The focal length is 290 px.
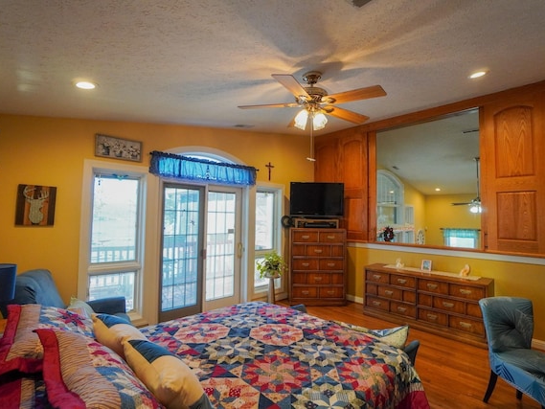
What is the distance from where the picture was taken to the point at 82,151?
321cm

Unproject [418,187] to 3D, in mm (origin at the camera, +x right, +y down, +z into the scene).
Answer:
(3733, -444, 7310)

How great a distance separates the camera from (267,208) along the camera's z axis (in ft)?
16.2

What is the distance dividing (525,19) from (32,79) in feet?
11.5

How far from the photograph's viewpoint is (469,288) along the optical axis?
324 cm

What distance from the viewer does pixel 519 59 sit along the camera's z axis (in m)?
2.43

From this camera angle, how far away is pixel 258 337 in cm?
191

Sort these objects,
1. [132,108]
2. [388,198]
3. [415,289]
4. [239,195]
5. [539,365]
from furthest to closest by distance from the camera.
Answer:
[388,198] → [239,195] → [415,289] → [132,108] → [539,365]

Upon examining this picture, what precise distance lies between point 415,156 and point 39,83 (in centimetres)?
583

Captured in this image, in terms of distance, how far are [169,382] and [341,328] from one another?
1.38 metres

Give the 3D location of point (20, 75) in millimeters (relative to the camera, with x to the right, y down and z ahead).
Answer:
(-1848, -949, 2148)

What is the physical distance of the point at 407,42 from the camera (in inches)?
81.8

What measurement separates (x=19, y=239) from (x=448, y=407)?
404cm

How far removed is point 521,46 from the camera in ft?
7.21

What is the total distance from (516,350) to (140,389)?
256cm

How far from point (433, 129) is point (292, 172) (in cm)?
237

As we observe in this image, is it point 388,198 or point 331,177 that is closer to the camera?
point 331,177

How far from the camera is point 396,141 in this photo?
526 centimetres

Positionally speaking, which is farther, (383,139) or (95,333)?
(383,139)

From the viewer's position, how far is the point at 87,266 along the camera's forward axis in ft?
10.6

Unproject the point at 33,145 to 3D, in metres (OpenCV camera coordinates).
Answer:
(-2.42, -0.60, 2.95)

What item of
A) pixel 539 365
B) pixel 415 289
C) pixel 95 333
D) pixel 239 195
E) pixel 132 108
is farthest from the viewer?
pixel 239 195
